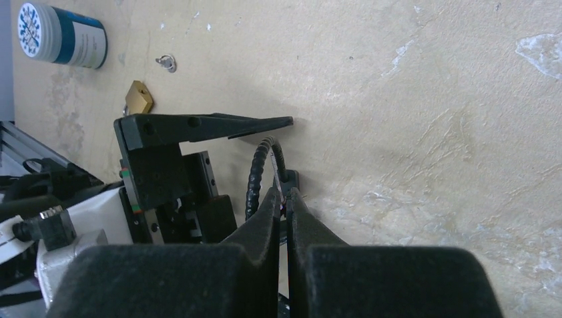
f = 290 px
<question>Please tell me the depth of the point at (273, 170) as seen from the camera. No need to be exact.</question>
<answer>0.26 metres.</answer>
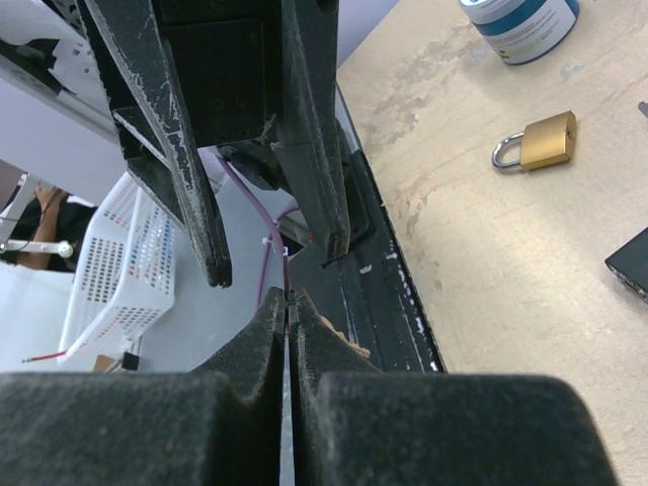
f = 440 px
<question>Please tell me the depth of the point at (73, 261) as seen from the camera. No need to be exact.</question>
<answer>1.51 metres.</answer>
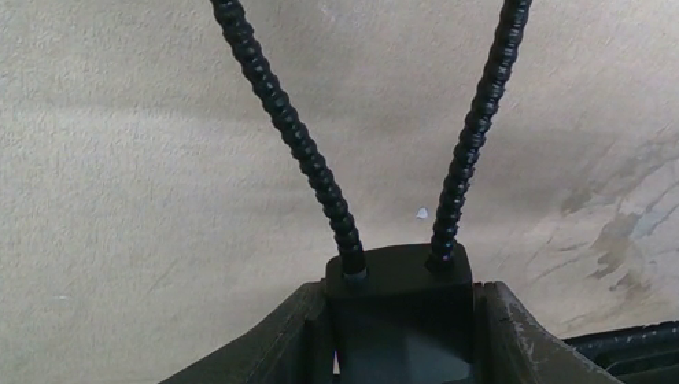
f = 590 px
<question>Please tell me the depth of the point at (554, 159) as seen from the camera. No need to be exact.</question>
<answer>0.24 metres.</answer>
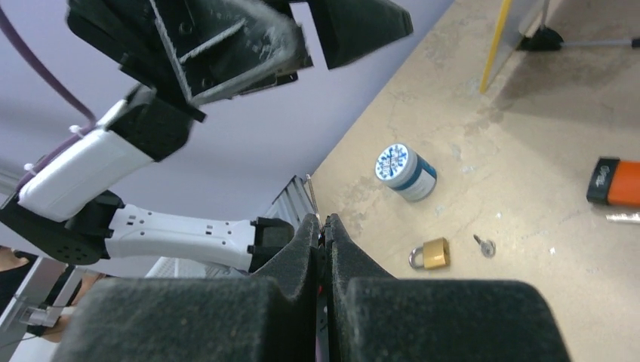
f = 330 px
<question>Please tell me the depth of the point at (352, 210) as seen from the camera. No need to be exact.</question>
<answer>0.61 metres.</answer>
